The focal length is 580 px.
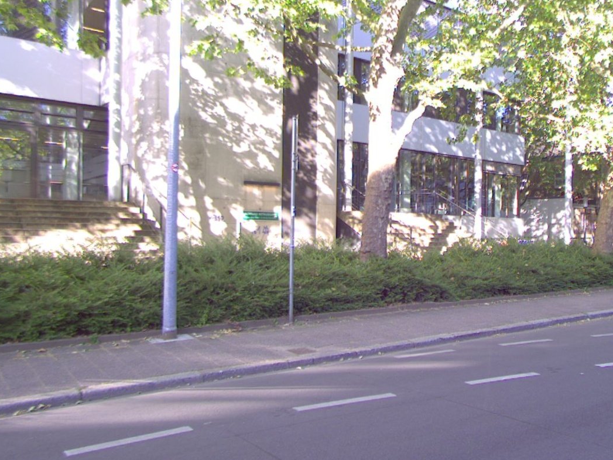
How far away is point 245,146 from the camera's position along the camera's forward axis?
59.2 ft

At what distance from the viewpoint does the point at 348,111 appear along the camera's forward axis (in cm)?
2145

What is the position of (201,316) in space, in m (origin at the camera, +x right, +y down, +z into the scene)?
(-1.52, 1.22, 8.77)

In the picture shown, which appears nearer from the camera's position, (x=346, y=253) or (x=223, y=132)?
(x=346, y=253)

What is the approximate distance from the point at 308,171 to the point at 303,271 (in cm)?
927

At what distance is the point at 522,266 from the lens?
45.7 ft

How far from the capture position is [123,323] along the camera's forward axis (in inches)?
325

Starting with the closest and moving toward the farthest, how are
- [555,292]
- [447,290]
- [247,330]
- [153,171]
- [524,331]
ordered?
[247,330] < [524,331] < [447,290] < [555,292] < [153,171]

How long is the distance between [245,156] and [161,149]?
2432 mm

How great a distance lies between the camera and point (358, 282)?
1060cm

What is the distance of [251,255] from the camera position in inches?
423

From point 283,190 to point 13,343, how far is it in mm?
12041

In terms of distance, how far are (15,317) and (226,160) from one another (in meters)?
10.6

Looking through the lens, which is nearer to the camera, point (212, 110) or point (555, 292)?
point (555, 292)

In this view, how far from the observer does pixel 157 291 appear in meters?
8.82

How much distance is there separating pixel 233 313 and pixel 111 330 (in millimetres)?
1779

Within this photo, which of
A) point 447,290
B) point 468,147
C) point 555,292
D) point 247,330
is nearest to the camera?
point 247,330

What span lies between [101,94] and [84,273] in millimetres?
13004

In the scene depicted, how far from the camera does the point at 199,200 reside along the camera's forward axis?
1728cm

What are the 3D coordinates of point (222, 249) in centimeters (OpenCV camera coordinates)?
(-148, 34, 1067)

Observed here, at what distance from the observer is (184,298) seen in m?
9.08

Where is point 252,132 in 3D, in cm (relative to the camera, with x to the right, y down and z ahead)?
(-162, -290, 1818)

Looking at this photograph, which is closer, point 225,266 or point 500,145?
point 225,266
